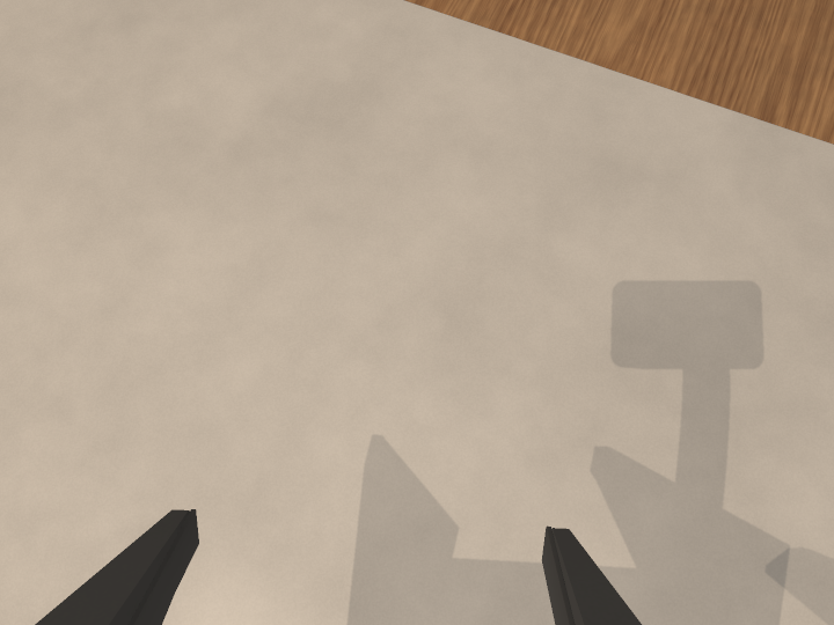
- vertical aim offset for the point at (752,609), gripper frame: Down: 8.6 cm
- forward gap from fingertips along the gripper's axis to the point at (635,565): 7.8 cm
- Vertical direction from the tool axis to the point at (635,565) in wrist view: Down
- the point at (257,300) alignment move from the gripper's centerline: Left: 6.1 cm / up: 0.2 cm
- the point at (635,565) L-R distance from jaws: Right: 8.8 cm
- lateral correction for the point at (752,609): Right: 12.8 cm
